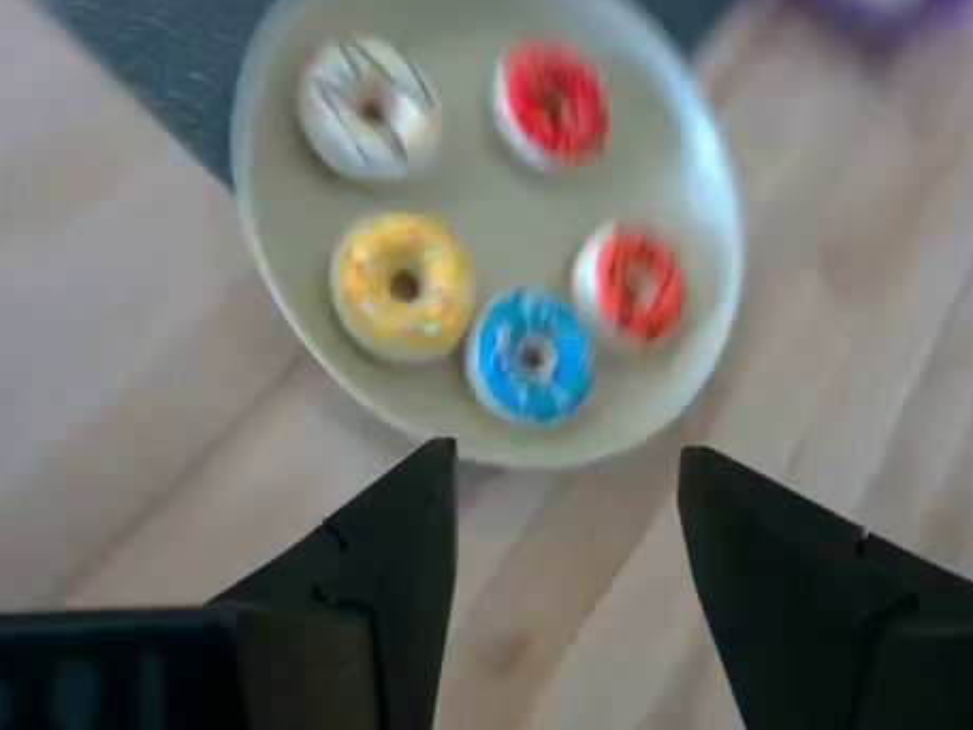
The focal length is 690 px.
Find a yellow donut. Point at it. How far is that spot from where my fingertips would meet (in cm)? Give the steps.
Where the fingertips would meet: pixel (580, 474), depth ≈ 11.0 cm
Yellow donut: pixel (404, 293), depth ≈ 23.3 cm
Ahead = object depth − fingertip depth = 23.3 − 11.0 = 12.3 cm
Right of the fingertips ≈ -4.8 cm
Down from the fingertips ≈ -3.9 cm
Distance = √(ahead² + right² + down²) = √(12.3² + (-4.8)² + (-3.9)²) = 13.8 cm
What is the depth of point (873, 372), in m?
0.363
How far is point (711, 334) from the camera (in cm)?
28.2
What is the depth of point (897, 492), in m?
0.354
